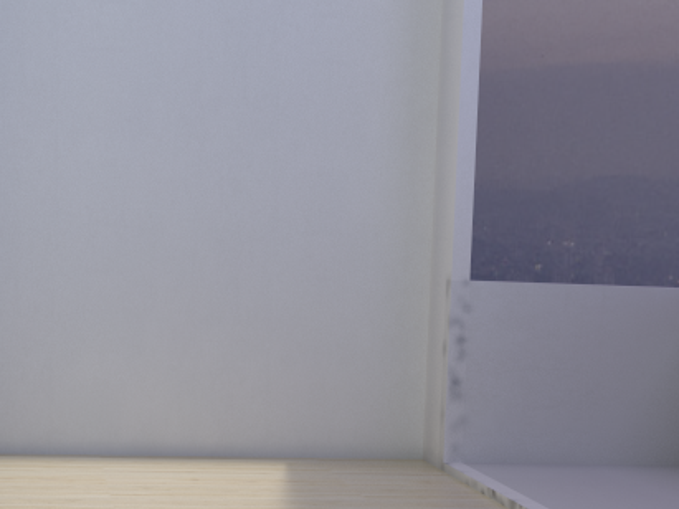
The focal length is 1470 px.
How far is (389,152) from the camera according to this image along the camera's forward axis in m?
6.20

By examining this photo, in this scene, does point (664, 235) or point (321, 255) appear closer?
point (321, 255)

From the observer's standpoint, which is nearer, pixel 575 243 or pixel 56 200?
pixel 56 200

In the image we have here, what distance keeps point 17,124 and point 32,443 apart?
1.29 m

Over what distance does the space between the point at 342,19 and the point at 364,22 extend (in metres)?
0.09

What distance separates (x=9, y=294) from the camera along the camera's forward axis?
589cm

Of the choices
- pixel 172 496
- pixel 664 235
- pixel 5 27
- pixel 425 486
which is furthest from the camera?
pixel 664 235

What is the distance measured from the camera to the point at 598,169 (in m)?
9.33

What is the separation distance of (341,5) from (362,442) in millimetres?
1824

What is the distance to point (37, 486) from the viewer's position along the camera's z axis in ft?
16.8

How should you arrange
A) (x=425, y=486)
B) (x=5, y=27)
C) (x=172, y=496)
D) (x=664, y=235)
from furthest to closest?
(x=664, y=235) → (x=5, y=27) → (x=425, y=486) → (x=172, y=496)

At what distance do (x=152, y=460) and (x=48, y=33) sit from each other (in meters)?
1.77

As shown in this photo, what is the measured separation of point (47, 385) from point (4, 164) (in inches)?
35.8

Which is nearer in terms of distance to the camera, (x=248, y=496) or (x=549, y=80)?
(x=248, y=496)

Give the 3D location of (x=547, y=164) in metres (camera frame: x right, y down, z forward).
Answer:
(1.34, -0.58, 9.56)

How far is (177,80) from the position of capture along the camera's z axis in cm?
602

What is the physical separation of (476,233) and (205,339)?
4.14 meters

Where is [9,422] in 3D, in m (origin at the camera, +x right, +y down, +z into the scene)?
(-1.35, 0.68, 5.89)

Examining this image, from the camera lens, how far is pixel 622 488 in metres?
5.43

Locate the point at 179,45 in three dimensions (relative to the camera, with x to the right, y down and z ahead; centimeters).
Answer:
(-65, -85, 602)

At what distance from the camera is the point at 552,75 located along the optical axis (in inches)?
376

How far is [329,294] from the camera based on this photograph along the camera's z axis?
6.15 m

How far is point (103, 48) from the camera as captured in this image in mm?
5957
